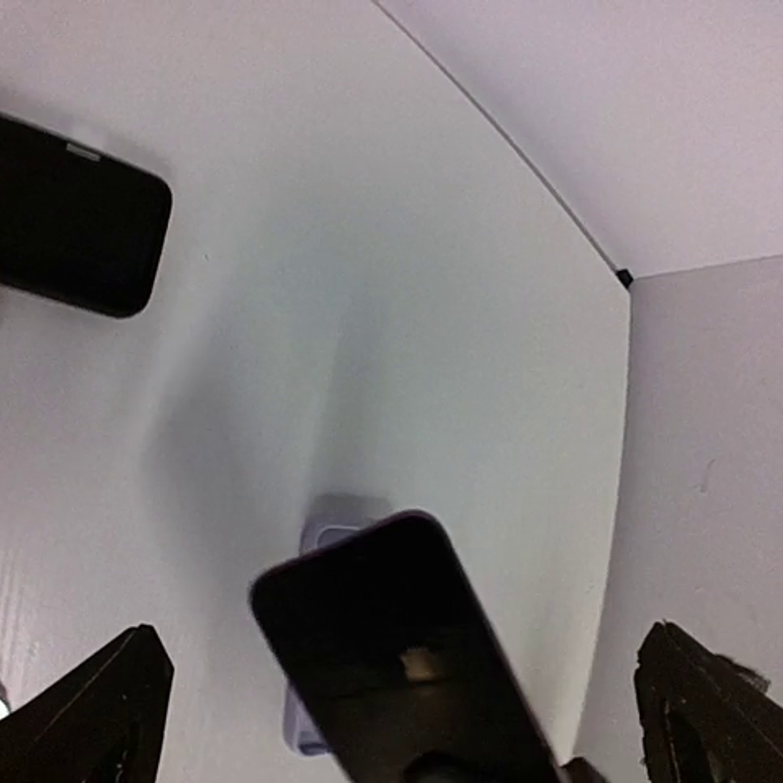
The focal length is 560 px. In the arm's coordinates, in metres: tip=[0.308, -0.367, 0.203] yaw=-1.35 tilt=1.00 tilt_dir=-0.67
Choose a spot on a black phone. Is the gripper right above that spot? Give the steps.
Black phone: at (8, 203)
Going straight down, the gripper lands at: (69, 529)
Offset right in the picture ≈ -0.042 m
Offset up in the picture ≈ 0.145 m
Picture right, in the arm's axes = (cos(yaw), sin(yaw)) = (cos(-1.35), sin(-1.35)) = (0.219, -0.976)
Picture up, in the arm's axes = (-sin(yaw), cos(yaw)) = (0.976, 0.219)
Move = offset right · picture right + offset up · picture up = -0.042 · (0.219, -0.976) + 0.145 · (0.976, 0.219) = (0.132, 0.073) m
Target = tip + move = (0.308, -0.367) + (0.132, 0.073) = (0.440, -0.294) m
Length of the move = √(0.132² + 0.073²) = 0.151 m
Lined up (within 0.02 m)? 0.151 ≥ 0.02, so no
